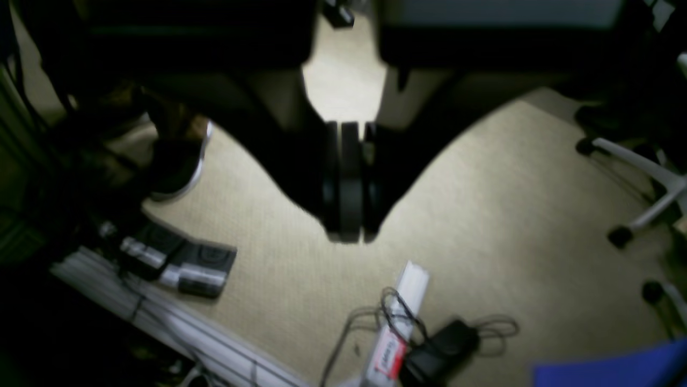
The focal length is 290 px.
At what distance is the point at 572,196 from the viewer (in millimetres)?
1041

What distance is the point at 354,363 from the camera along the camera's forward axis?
59.4 cm

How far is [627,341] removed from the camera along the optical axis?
2.528 feet

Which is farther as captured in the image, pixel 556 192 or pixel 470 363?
pixel 556 192

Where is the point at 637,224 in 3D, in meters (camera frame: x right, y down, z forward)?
(1.045, 0.111, 1.021)

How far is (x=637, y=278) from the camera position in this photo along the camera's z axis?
891mm

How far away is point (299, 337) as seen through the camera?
0.594 meters

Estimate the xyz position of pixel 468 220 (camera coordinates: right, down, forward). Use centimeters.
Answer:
(38.7, 8.2, 89.3)

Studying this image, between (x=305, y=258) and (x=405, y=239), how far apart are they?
29.0 centimetres

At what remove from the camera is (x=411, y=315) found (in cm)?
67.6

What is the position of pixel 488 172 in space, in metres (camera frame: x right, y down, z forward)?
(0.512, -0.074, 1.027)

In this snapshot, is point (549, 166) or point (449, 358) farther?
point (549, 166)

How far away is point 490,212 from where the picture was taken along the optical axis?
0.929 meters

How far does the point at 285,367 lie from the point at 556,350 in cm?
66.5

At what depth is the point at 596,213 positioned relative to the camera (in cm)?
101.8

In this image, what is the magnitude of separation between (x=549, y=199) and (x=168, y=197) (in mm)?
1176

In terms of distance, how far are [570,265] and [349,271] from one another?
0.690 metres

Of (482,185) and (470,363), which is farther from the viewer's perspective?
(482,185)

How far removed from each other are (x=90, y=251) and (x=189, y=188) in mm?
221

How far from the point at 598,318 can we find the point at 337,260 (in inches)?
29.26

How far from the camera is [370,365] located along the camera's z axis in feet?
1.962
